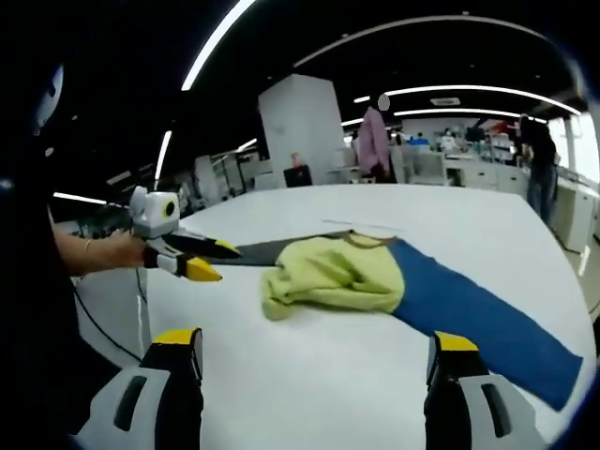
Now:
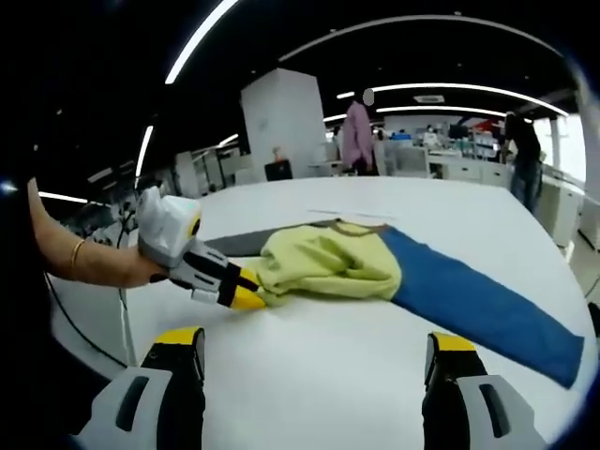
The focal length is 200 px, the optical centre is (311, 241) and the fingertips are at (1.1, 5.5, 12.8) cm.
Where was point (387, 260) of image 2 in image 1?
[393, 274]
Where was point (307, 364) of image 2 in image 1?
[308, 368]
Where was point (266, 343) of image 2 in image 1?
[273, 350]
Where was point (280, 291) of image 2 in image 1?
[289, 300]
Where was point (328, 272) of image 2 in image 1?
[335, 284]
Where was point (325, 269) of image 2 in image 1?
[333, 282]
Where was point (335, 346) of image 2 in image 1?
[335, 353]
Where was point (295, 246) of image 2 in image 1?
[306, 258]
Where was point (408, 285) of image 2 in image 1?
[410, 299]
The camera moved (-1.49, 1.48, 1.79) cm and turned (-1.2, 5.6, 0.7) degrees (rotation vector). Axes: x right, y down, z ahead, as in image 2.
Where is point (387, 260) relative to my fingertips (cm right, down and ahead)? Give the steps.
In image 1: (393, 274)
Lens distortion: too large to triangulate
Depth: about 28.8 cm
Right of the camera: about 11.6 cm
Down from the camera: about 2.8 cm
From the fingertips = (right, down, depth) - fingertips = (11.6, 2.8, 28.8) - (1.1, 5.5, 12.8) = (10.5, -2.7, 16.0) cm
Between the fingers? no
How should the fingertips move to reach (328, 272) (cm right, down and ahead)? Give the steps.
In image 1: (335, 284)
Lens distortion: small
With the camera's turn undone = (335, 284) rotated by (1.2, -5.6, -0.7) degrees = (316, 279)
Disparity in x = 316 - 328 = -12 px
Pixels from centre = 316 - 311 = 5 px
Depth = (focal length * move right - pixels from centre * move ahead) / disparity = (200 * (-1.49) - 5 * 1.79) / (-12) = (-298 - 8.95) / (-12) = -306.95 / (-12) = 25.6 cm
Right of the camera = (x - centre x) * depth / focal length = (328 - 311) * 25.6 / 200 = 2.2 cm
Down from the camera = (y - centre y) * depth / focal length = (272 - 241) * 25.6 / 200 = 4.0 cm
From the fingertips = (right, down, depth) - fingertips = (2.2, 4.0, 25.6) - (1.1, 5.5, 12.8) = (1.1, -1.5, 12.8) cm
Between the fingers? no
